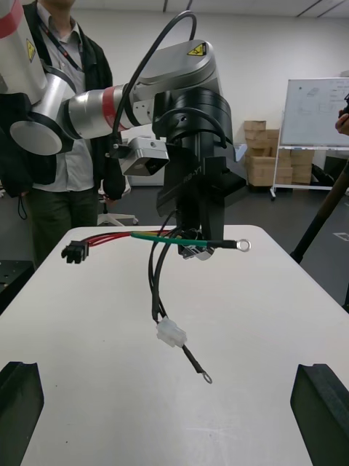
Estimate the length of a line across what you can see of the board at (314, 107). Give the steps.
True size ≈ 92.3 cm
Edge pixels: (314, 79), (314, 146)
Size in the image = 146 - 79 = 67 px
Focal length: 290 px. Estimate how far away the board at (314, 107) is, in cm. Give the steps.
Depth = focal length * true size / size in the image = 290 * 92.3 / 67 = 399.5 cm
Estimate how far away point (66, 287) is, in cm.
68.5
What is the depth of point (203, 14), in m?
4.505
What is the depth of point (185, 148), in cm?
30.3
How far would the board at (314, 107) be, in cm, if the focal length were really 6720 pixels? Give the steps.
Depth = focal length * true size / size in the image = 6720 * 92.3 / 67 = 9257.6 cm
